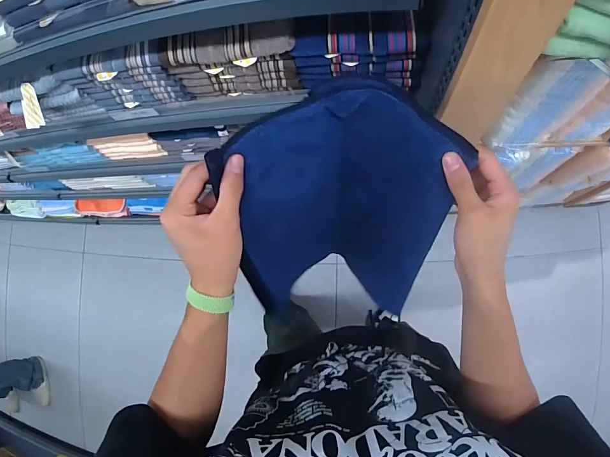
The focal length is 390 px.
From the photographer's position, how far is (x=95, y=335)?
62.76 inches

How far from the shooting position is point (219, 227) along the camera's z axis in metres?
0.34

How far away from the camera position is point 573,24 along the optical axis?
269mm

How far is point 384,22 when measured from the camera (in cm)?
45.8

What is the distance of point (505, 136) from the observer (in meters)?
0.61

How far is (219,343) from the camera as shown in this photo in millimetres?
381

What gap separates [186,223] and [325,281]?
1.15 metres

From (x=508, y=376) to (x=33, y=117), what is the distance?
2.609 ft

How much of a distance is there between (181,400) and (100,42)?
1.576 ft

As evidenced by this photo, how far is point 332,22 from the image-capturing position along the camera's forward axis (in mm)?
469

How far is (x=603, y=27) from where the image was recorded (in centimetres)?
25.9

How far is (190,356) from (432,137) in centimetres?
31.7

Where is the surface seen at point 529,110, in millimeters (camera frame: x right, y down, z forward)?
(361, -176, 526)

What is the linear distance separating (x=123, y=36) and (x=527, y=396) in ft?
2.24

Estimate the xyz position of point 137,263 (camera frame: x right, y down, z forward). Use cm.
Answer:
(-71.8, 16.5, 157.8)

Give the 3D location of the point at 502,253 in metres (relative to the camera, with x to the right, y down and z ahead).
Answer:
(0.181, 0.028, 0.327)

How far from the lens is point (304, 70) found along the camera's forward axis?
53.1 cm
